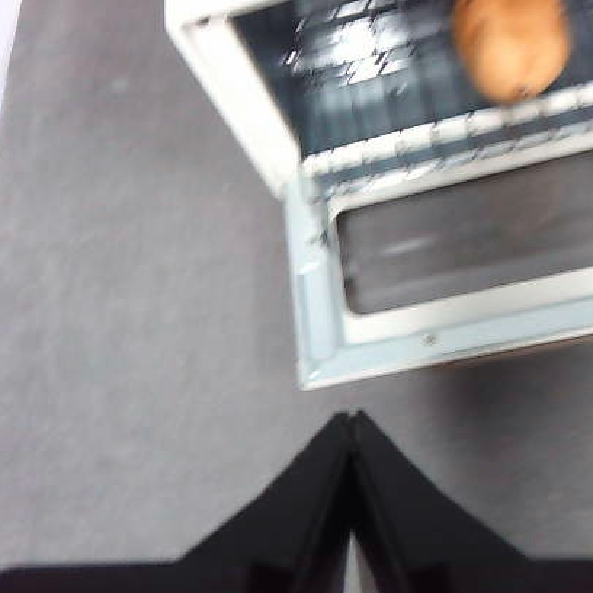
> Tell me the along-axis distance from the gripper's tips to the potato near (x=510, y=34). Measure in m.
0.304 m.
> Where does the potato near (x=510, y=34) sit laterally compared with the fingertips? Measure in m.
Right by 0.091 m.
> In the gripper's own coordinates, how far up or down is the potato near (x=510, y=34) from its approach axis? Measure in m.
Up by 0.081 m.
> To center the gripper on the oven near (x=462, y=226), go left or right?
Right.
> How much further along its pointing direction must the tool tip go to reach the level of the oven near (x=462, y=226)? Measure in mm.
365 mm.
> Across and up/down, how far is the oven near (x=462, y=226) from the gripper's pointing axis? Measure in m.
Right by 0.082 m / down by 0.046 m.
